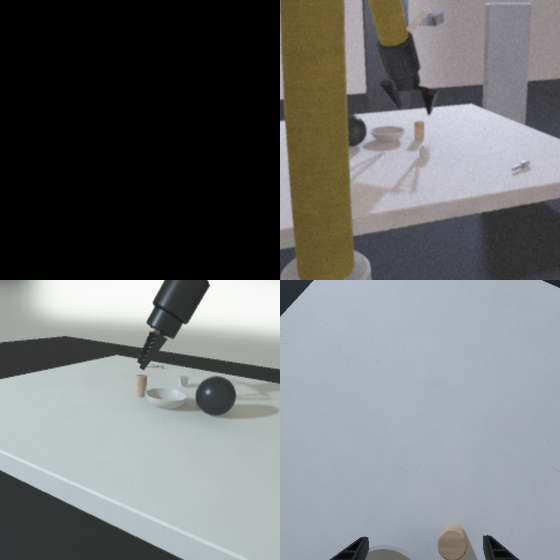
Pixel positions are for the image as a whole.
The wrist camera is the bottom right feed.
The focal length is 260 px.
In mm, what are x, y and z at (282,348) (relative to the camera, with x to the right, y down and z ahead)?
(-155, -81, 310)

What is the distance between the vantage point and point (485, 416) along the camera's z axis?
0.249m

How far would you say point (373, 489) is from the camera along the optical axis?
0.812ft

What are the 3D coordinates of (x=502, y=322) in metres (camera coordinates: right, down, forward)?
(0.091, -0.107, 0.275)

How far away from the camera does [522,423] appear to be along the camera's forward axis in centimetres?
24.1

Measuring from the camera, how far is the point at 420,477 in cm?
24.3

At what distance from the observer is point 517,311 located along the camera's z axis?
0.276 metres

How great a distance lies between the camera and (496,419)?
9.69 inches

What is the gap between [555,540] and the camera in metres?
0.209

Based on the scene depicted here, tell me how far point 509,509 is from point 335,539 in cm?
15.9

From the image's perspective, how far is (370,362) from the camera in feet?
0.941

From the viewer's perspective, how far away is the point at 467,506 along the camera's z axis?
0.229 meters

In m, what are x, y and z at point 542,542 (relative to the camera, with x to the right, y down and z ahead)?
(0.105, 0.105, 0.210)
